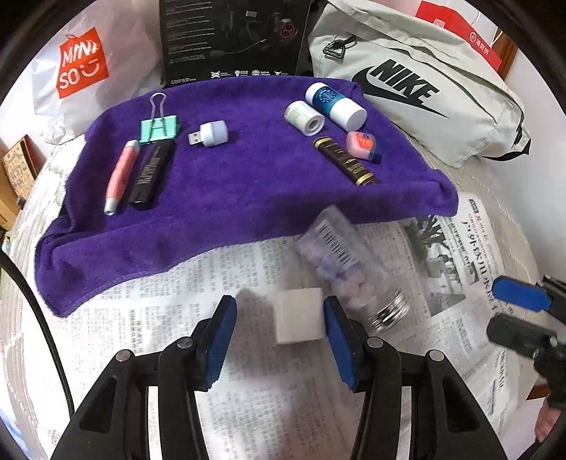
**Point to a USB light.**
x=211, y=134

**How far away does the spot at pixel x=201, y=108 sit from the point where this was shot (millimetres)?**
around 213 mm

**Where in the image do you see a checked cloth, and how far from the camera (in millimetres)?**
not found

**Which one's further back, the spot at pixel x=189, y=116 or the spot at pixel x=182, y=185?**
the spot at pixel x=189, y=116

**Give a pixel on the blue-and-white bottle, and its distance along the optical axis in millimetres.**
x=336, y=105, 201 mm

